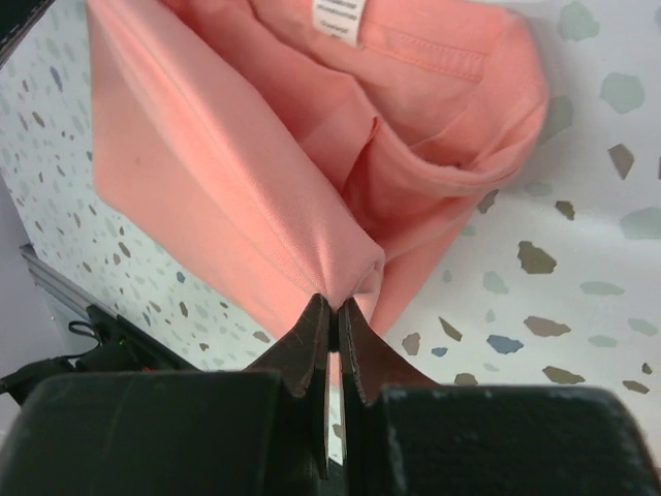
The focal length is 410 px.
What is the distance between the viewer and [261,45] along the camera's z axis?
8.16 inches

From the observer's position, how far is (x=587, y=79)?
151 mm

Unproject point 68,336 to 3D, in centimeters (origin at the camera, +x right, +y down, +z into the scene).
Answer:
(-49.3, 14.9, 73.3)

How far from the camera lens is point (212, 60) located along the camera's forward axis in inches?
6.94

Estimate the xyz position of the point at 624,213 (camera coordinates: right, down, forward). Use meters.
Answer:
(0.116, -0.017, 0.164)

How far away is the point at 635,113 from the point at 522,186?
0.159ft

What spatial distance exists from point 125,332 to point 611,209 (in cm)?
55.4

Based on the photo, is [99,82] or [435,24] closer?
[435,24]

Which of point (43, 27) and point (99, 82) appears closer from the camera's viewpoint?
point (99, 82)

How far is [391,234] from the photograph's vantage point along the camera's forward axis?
0.667ft

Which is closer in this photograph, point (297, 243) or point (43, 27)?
point (297, 243)

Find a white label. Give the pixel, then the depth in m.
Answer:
[339,19], 0.187 m

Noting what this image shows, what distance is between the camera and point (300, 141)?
8.24 inches

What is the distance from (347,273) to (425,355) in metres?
0.153

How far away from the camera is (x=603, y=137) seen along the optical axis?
15.6cm

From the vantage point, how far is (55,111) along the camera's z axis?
15.55 inches

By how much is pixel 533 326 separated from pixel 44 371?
20.06 inches

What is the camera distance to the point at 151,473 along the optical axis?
2.9 cm
